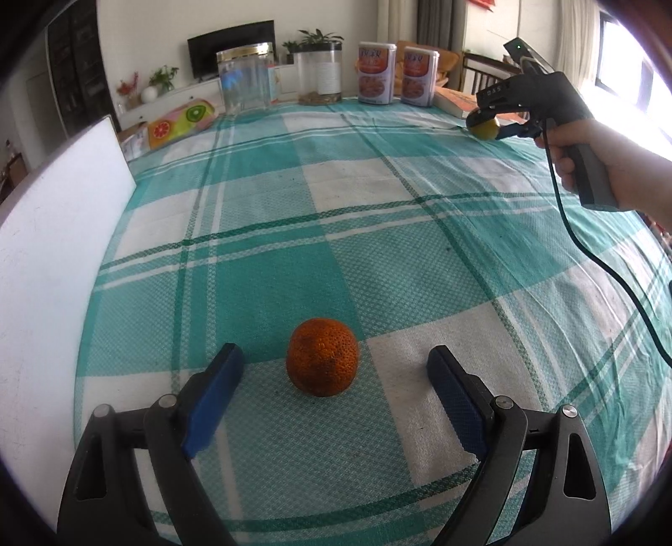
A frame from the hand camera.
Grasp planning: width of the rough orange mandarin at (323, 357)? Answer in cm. Around 2.8 cm across.
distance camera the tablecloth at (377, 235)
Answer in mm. About 165 mm from the camera.
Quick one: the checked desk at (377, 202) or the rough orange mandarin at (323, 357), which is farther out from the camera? That would be the checked desk.
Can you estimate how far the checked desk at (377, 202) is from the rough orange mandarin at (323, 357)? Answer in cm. Close to 13.7 cm.
